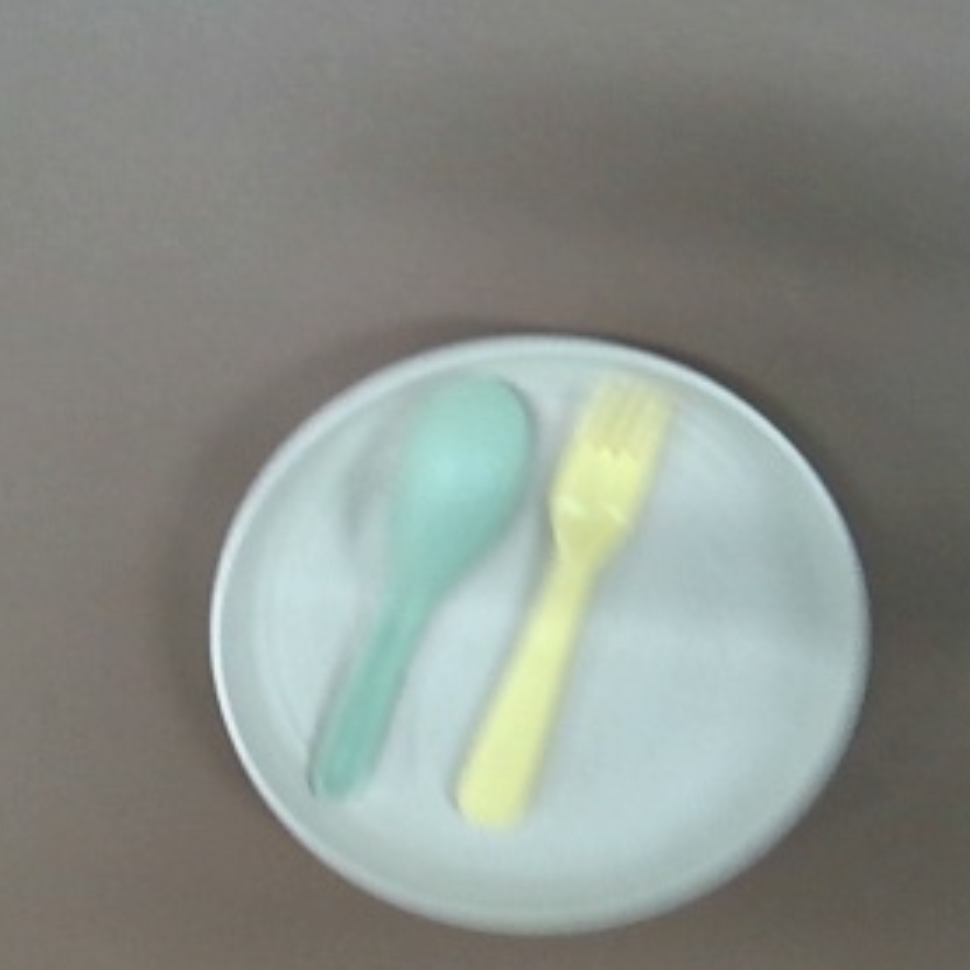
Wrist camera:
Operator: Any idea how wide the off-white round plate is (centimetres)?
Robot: 20.5 centimeters
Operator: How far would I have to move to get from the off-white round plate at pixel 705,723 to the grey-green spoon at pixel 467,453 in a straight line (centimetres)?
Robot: 12.8 centimeters
